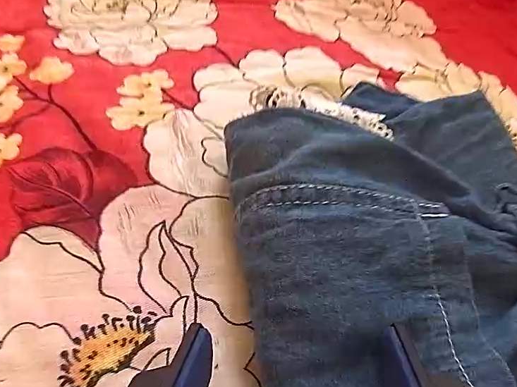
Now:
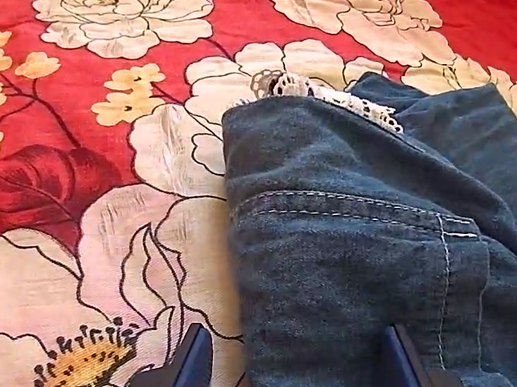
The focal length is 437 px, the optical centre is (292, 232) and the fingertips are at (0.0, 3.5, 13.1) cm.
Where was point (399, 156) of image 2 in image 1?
[385, 155]
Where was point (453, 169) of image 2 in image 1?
[439, 169]
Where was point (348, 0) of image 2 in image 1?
[345, 7]
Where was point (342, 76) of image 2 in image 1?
[339, 82]
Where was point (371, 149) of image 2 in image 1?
[359, 150]
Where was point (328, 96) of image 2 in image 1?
[319, 107]
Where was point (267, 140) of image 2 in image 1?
[265, 145]
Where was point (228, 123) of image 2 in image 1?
[230, 133]
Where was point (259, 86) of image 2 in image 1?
[256, 100]
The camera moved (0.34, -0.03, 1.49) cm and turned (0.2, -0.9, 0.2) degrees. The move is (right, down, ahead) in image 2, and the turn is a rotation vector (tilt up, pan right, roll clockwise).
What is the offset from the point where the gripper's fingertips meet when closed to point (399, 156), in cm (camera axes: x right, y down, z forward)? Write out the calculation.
Same point in image 1: (385, 155)
Lens distortion: small
Without the rotation = (385, 155) rotated by (-0.2, 0.9, -0.2) degrees = (392, 156)
Disparity in x = 392 - 399 = -7 px, too small to triangulate
Depth ≈ 14.6 cm
Right of the camera = (x - centre x) × depth / focal length = (399 - 292) × 14.6 / 437 = 3.6 cm
Down from the camera = (y - centre y) × depth / focal length = (156 - 232) × 14.6 / 437 = -2.5 cm
Offset = (right, down, depth) - fingertips = (3.6, -2.5, 14.6) - (0.0, 3.5, 13.1) = (3.6, -6.0, 1.5) cm
Between the fingers? no
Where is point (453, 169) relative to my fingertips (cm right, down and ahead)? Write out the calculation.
Same point in image 1: (439, 169)
Lens distortion: small
Without the rotation = (439, 169) rotated by (-0.2, 0.9, -0.2) degrees = (446, 170)
Disparity in x = 446 - 453 = -7 px, too small to triangulate
Depth ≈ 14.6 cm
Right of the camera ≈ 5.7 cm
Down from the camera ≈ -2.2 cm
Offset = (right, down, depth) - fingertips = (5.7, -2.2, 14.6) - (0.0, 3.5, 13.1) = (5.7, -5.7, 1.5) cm
Between the fingers? no
